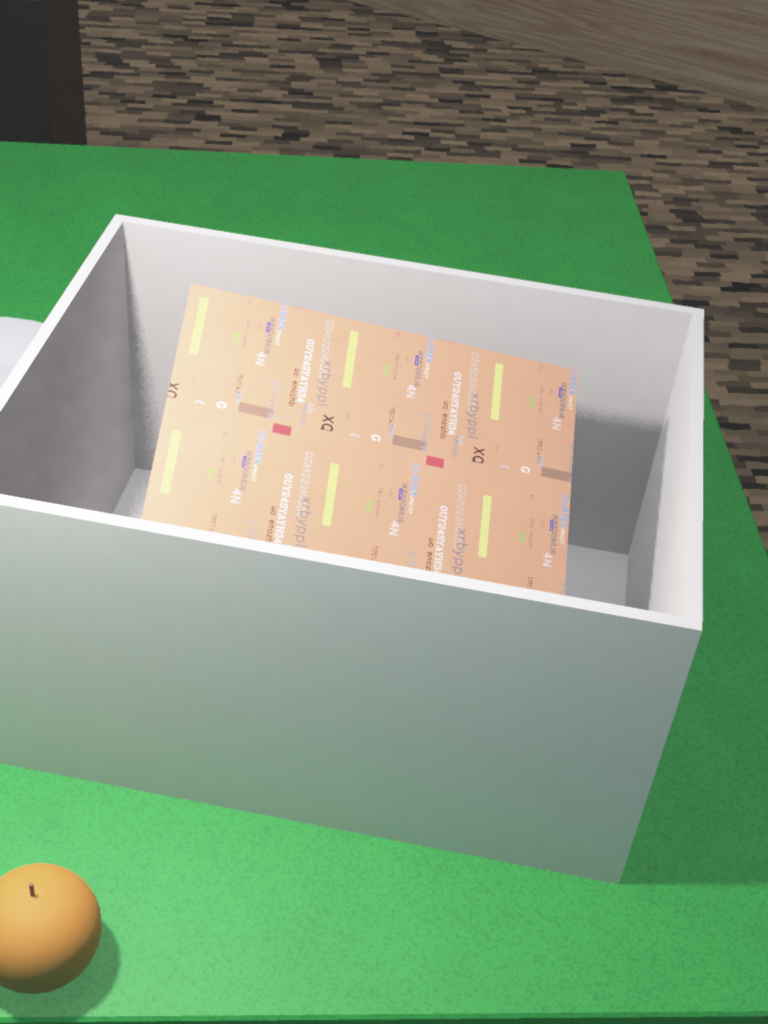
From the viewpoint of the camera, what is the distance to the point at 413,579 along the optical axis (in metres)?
0.707

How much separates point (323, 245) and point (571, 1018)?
0.817 m

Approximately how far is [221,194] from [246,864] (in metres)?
0.803

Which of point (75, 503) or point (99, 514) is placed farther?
point (75, 503)

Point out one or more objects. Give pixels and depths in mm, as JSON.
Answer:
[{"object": "book", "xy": [365, 443], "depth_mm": 806}]

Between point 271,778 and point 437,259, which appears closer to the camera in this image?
point 271,778

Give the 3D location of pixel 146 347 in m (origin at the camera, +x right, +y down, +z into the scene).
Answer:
(-0.172, -0.119, 1.011)

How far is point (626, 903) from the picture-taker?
83.1 centimetres

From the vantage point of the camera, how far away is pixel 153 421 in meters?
1.054

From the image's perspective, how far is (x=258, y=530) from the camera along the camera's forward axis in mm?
768

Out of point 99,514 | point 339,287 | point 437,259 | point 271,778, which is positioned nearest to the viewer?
point 99,514

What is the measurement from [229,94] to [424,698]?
2749 millimetres

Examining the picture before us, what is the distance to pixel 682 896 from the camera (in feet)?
2.748

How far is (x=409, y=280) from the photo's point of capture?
0.936 metres

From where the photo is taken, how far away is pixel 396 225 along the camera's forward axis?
4.613ft

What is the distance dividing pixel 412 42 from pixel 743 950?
311.9cm

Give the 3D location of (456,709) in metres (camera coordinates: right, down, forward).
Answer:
(0.040, 0.108, 0.765)

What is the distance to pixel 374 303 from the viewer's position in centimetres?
95.2
